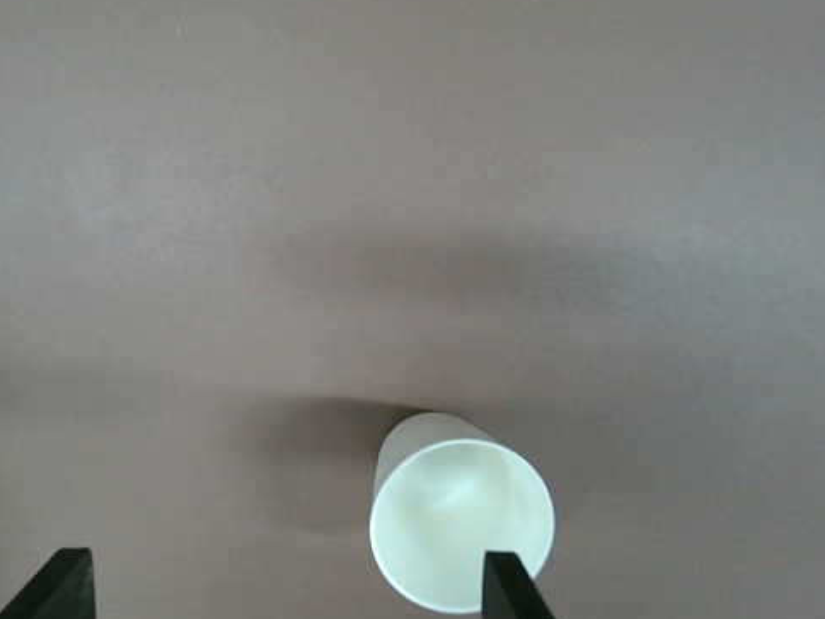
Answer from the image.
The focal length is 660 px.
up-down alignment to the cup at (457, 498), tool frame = 1.6 in down.
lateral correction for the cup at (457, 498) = Right.
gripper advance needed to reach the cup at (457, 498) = 7.4 in.
